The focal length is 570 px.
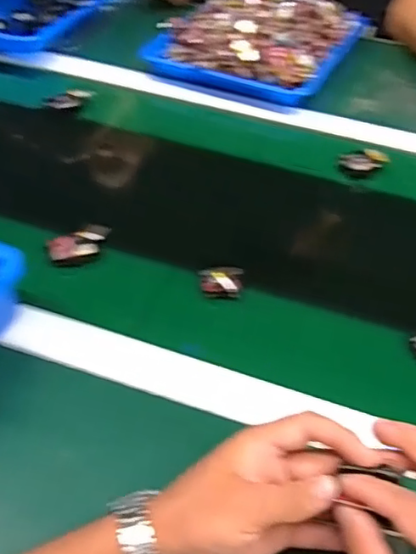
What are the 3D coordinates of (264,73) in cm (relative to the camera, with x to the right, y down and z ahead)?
(7.5, -26.0, 75.3)

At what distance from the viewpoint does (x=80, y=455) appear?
1.550 feet

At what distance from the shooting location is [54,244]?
21.82 inches

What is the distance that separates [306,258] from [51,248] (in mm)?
971

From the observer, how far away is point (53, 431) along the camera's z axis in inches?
18.42

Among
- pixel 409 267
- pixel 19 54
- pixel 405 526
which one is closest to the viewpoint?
pixel 405 526

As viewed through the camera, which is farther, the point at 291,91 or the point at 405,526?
the point at 291,91

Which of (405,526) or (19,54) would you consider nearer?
(405,526)

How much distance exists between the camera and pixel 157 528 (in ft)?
0.988

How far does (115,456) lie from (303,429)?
0.221m

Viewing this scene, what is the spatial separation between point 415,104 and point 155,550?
67.6 centimetres

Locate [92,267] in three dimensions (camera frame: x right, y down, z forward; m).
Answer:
(-0.108, -0.007, 0.550)

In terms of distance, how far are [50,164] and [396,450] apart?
108.3 cm

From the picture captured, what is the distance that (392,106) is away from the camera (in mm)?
761

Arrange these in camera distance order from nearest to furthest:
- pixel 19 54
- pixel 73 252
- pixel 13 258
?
pixel 13 258
pixel 73 252
pixel 19 54

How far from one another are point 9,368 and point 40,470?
0.085 meters

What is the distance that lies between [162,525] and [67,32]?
75.8cm

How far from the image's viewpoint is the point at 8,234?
2.428 ft

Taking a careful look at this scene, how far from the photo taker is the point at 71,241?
560 mm

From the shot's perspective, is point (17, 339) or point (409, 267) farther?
point (409, 267)

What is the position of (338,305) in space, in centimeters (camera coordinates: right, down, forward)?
(32.7, 7.4, 139.7)

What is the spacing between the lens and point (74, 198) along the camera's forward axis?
4.268 feet

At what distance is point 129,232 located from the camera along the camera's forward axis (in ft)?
4.788
